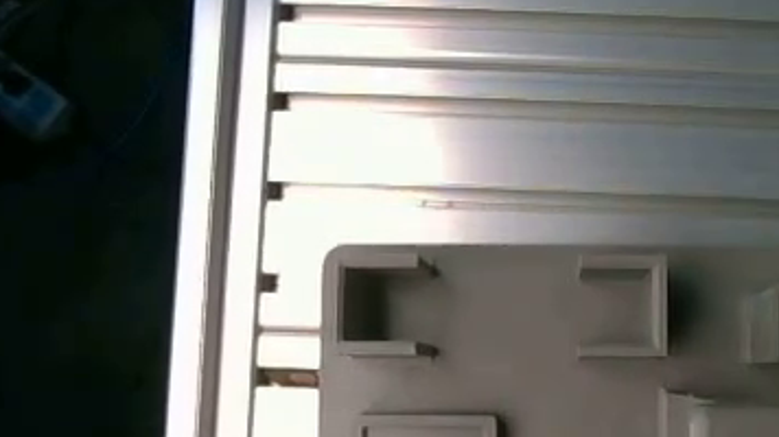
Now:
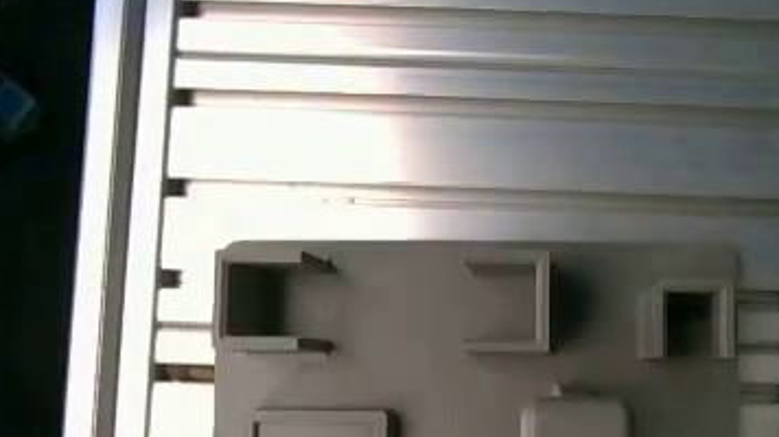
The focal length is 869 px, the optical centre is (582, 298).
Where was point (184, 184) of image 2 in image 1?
[282, 188]
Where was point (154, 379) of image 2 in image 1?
[255, 383]
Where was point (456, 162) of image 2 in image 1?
[554, 166]
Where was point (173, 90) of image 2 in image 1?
[273, 94]
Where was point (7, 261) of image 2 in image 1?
[38, 262]
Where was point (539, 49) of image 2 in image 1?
[639, 53]
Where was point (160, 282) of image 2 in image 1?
[261, 287]
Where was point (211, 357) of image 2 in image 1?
[315, 361]
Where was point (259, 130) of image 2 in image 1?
[359, 133]
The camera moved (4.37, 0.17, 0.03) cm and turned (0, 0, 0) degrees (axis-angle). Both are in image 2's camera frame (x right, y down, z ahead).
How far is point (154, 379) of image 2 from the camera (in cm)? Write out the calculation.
Same point in image 1: (255, 383)
Lens distortion: small
Corrected for the turn = (255, 383) rotated by (0, 0, 0) degrees = (255, 383)
Parallax in x = 255 - 154 = 101 px
Pixels from centre = 255 - 582 = -327 px
Depth = (focal length * move right - pixels from centre * move ahead) / parallax = (869 * 4.37 - (-327) * 0.03) / 101 = (3797.53 - (-9.81)) / 101 = 3807.34 / 101 = 37.7 cm
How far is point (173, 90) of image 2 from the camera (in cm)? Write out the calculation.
Same point in image 1: (273, 94)
Lens distortion: small
Corrected for the turn = (273, 94) rotated by (0, 0, 0) degrees = (273, 94)
Parallax in x = 273 - 173 = 100 px
Pixels from centre = 273 - 582 = -309 px
Depth = (focal length * move right - pixels from centre * move ahead) / parallax = (869 * 4.37 - (-309) * 0.03) / 100 = (3797.53 - (-9.27)) / 100 = 3806.8 / 100 = 38.1 cm
